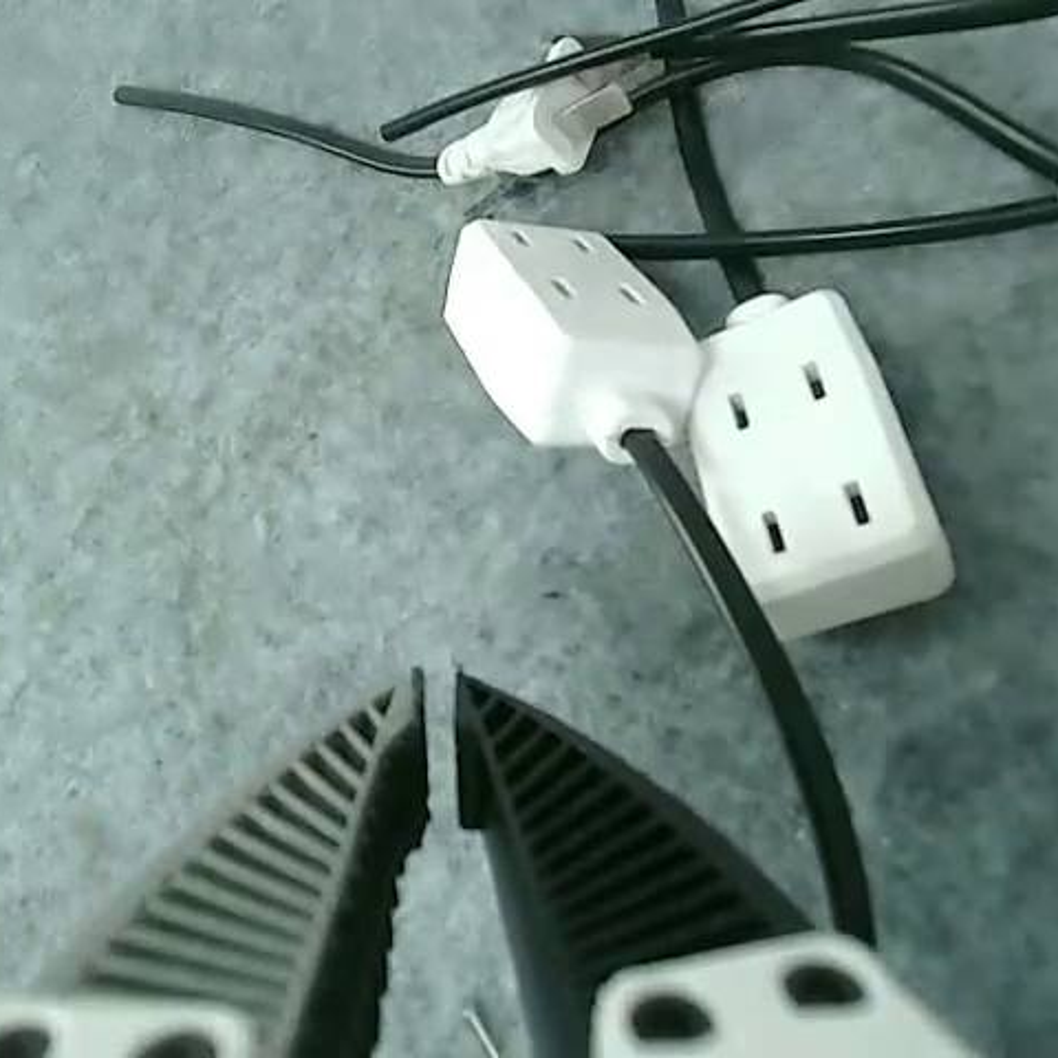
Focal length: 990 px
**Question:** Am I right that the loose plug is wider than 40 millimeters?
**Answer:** no

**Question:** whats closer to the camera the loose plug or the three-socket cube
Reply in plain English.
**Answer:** The three-socket cube is the nearer one.

